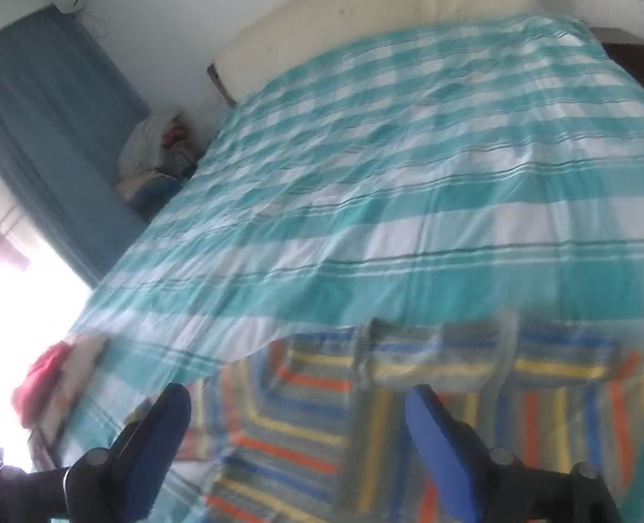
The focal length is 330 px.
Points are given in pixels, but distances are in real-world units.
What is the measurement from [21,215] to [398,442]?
7.599 ft

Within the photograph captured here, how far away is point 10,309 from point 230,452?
2.874 metres

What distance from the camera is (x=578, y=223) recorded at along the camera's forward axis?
0.955ft

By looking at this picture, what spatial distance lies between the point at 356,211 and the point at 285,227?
0.500ft

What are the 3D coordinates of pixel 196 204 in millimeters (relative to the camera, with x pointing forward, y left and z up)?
(1157, 456, 220)

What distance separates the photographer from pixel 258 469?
0.930 feet

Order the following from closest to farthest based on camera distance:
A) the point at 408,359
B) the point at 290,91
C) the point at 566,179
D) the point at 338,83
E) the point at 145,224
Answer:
the point at 408,359, the point at 566,179, the point at 338,83, the point at 290,91, the point at 145,224

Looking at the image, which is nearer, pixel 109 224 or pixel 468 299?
pixel 468 299

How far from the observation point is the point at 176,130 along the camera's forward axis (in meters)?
1.973

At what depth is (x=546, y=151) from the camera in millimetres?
405

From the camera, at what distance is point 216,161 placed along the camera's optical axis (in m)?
1.468

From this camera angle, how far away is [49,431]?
49.5cm

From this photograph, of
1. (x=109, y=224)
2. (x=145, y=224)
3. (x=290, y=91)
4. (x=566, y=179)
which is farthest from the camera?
(x=145, y=224)

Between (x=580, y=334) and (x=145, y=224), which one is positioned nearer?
(x=580, y=334)

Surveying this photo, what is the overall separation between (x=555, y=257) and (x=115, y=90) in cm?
264.2

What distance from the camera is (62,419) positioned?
0.527 meters

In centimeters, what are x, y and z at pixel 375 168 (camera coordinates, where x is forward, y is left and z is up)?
(64.7, -10.8, 18.8)

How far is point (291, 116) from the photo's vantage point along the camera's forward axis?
1250 millimetres

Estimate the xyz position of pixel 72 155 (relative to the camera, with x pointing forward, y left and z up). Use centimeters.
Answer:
(152.5, 147.2, 69.7)

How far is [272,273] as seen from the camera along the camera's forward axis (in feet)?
1.725

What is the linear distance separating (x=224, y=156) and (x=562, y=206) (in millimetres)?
1388

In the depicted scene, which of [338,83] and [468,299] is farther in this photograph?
[338,83]

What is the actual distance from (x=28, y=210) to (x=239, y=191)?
4.783ft
